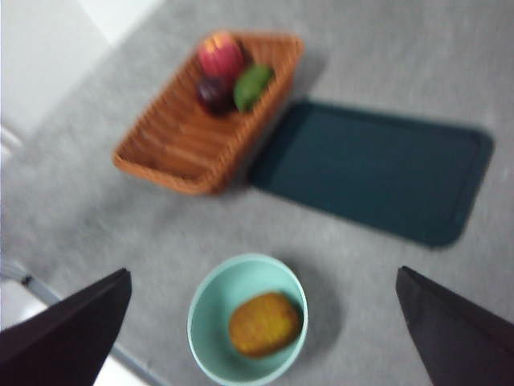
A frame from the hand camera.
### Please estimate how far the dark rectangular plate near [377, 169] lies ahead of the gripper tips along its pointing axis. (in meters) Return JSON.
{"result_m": 0.315}

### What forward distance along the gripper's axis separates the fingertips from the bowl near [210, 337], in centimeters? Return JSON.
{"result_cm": 19.1}

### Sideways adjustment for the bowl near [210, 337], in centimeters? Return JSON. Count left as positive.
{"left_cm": 5.5}

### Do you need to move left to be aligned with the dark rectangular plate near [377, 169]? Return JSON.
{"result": false}

